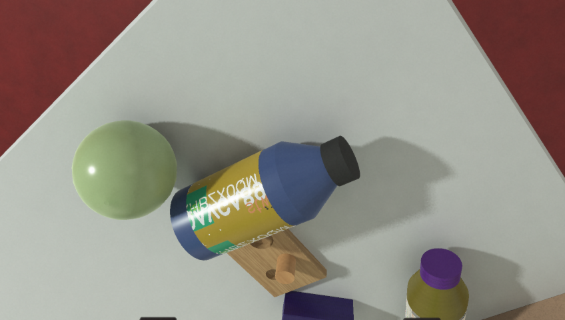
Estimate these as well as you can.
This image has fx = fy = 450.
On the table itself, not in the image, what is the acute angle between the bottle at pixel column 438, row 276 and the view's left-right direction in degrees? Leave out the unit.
83
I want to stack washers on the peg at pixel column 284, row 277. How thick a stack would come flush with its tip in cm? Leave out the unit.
2
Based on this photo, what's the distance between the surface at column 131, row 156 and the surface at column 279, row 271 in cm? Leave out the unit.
15
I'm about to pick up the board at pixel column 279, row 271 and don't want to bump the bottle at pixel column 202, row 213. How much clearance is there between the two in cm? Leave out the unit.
1
